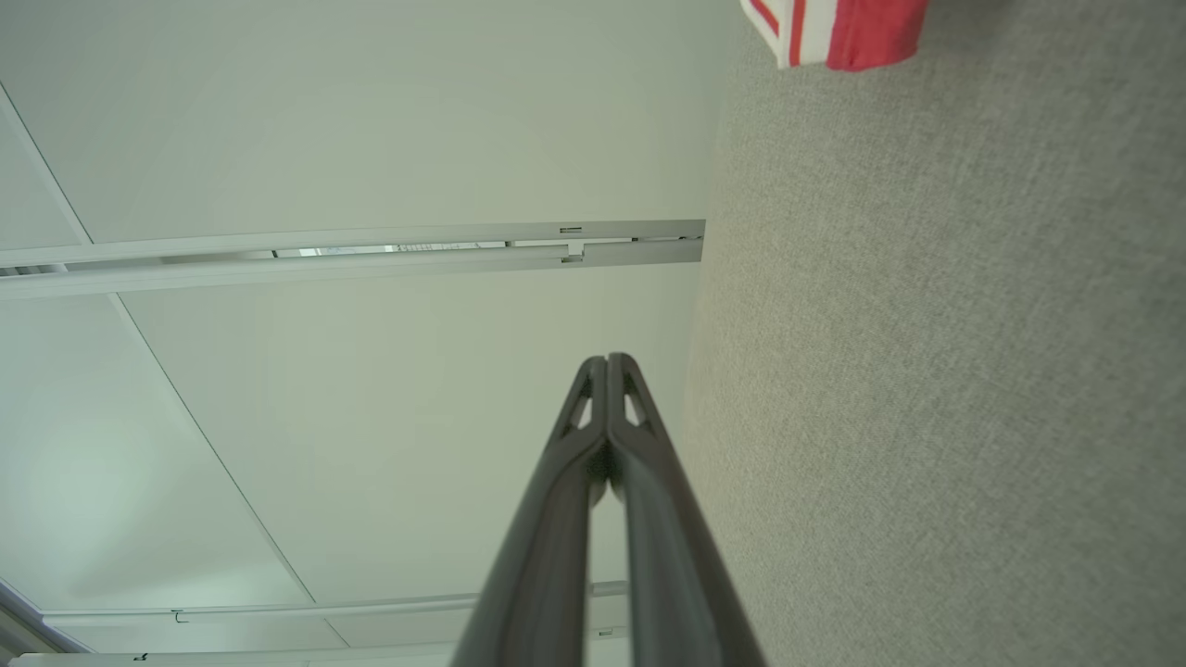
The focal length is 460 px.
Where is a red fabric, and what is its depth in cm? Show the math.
Pixel: (878, 24)
Opposite edges: (832, 35), (918, 35)
Apparent size = 918 - 832 = 86 px
Real size ~ 2.3 cm
Depth = focal length * real size / apparent size = 460 * 2.3 / 86 = 12.3 cm
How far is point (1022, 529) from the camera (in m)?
0.13
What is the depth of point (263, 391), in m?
0.84
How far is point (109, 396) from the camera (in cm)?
81.3
